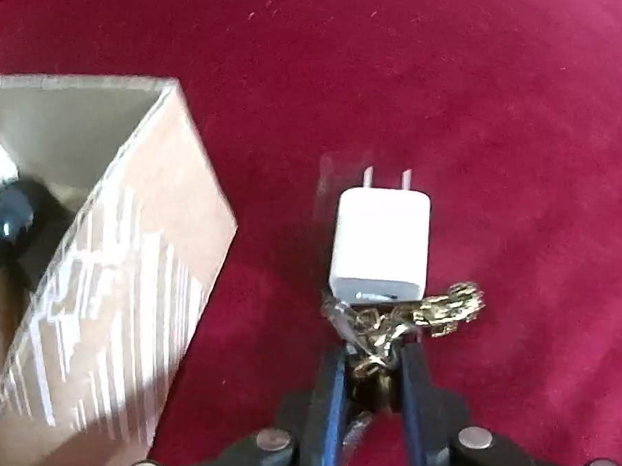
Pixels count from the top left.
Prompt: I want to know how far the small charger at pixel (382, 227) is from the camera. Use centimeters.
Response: Close to 11.4 centimeters.

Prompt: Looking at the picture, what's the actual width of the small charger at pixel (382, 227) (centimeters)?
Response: It measures about 2.5 centimeters.

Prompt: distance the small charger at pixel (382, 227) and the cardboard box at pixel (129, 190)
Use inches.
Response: About 2.6 inches apart.

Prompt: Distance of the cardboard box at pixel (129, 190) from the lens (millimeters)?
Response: I'd estimate 85 millimeters.

